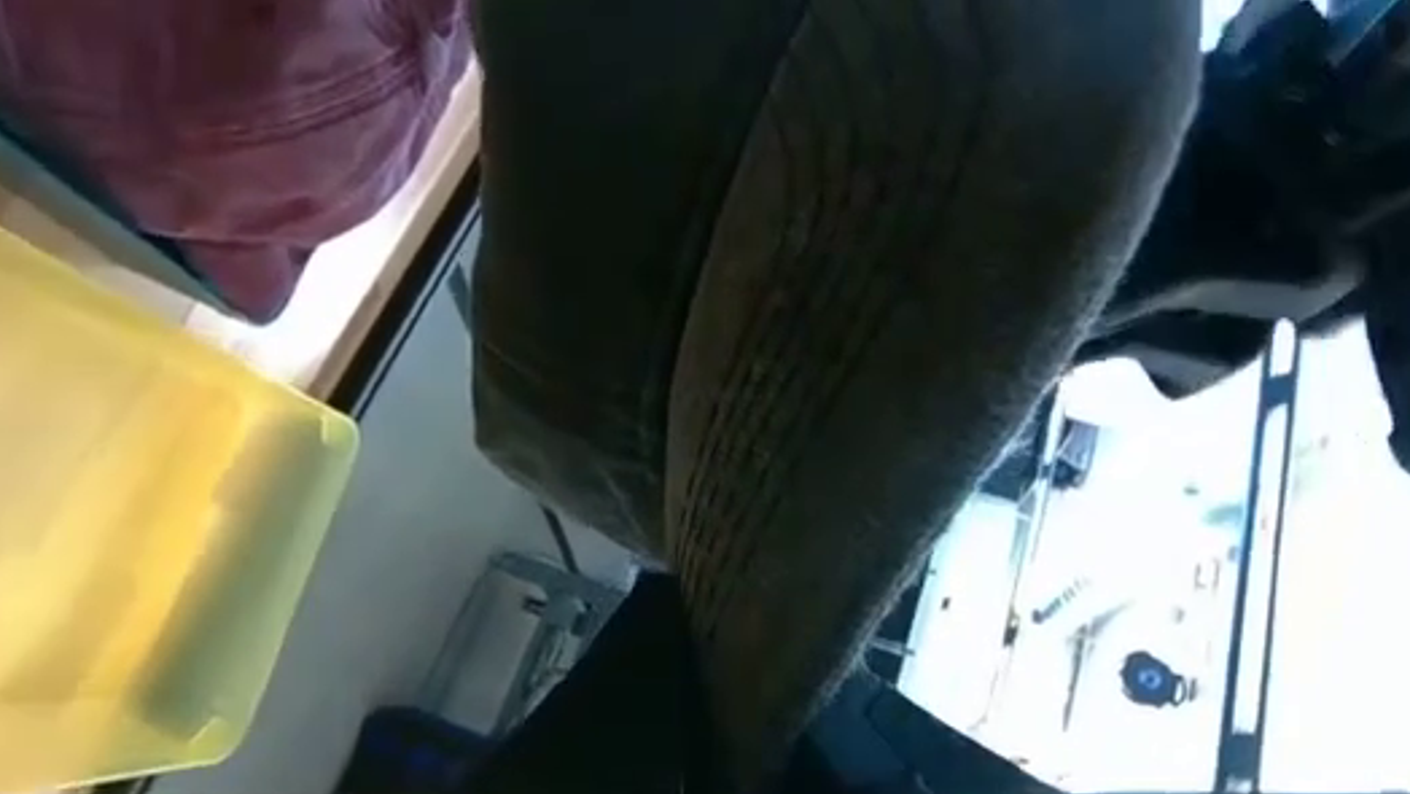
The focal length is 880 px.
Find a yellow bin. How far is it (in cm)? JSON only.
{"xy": [55, 483], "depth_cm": 37.7}
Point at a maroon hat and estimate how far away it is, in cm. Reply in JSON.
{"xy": [240, 106], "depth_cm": 26.9}
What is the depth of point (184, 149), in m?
0.28
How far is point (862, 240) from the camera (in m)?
0.08
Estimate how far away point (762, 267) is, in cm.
8.5
